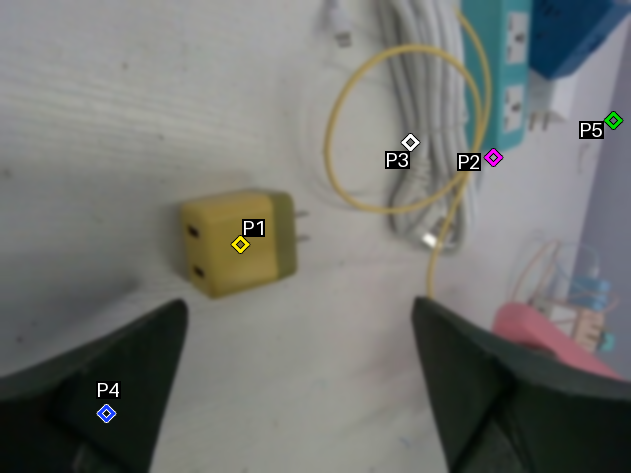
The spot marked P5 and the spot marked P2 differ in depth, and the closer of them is the spot marked P2.
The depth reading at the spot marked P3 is 26.4 centimeters.
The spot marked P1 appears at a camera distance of 16.0 centimeters.
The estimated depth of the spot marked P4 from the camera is 8.9 centimeters.
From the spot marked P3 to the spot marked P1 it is 15.7 centimeters.
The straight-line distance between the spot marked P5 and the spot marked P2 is 43.5 centimeters.
